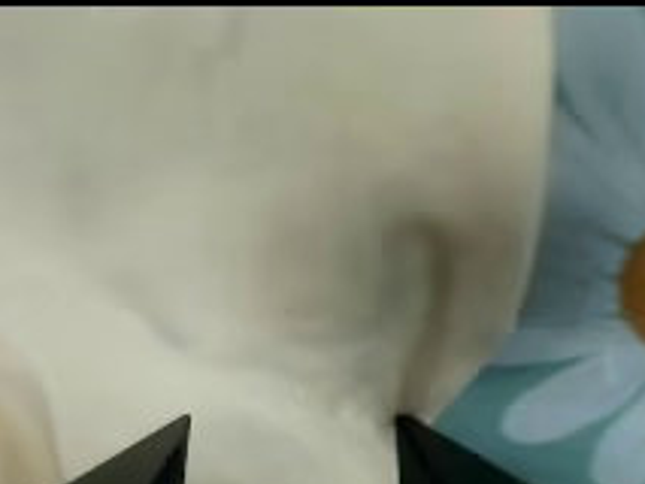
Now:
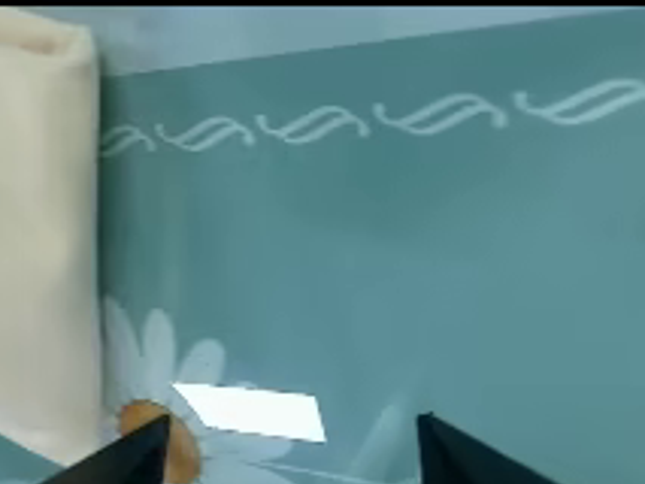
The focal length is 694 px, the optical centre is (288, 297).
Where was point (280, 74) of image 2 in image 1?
out of view
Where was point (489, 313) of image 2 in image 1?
out of view
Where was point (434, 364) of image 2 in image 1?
out of view
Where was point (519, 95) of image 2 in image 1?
out of view
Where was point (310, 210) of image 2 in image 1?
out of view
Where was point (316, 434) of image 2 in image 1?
out of view
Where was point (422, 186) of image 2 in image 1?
out of view
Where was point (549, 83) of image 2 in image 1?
out of view
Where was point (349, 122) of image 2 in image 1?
out of view
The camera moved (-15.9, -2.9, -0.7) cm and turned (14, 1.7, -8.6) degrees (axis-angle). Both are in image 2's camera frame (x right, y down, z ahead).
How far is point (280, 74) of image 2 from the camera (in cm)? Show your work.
Same point in image 1: out of view, so can't triangulate
Depth ≈ 19.2 cm
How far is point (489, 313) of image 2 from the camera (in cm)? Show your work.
Same point in image 1: out of view, so can't triangulate
Depth ≈ 19.4 cm
